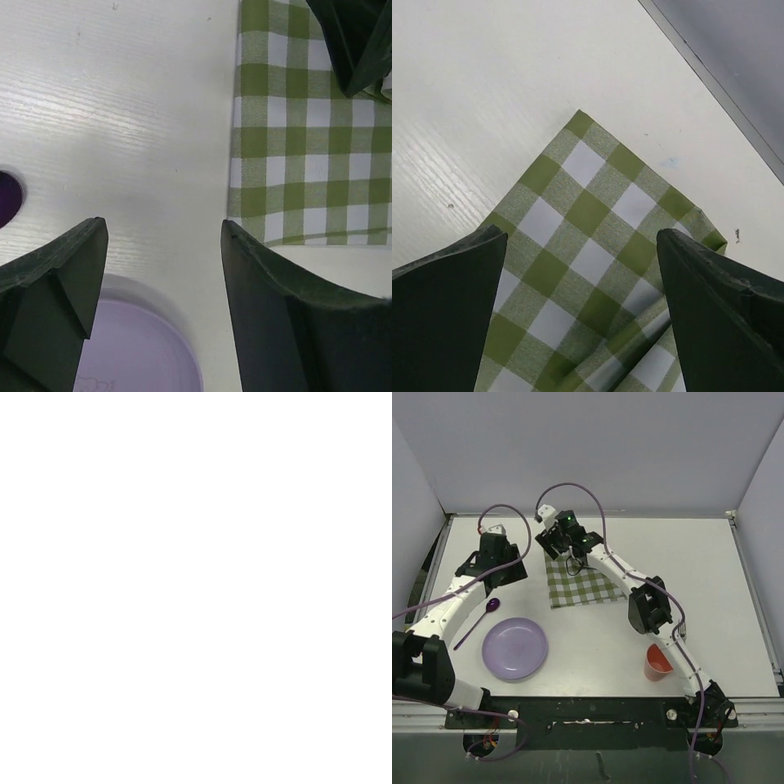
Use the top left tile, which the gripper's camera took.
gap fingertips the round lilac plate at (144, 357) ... 20.0 centimeters
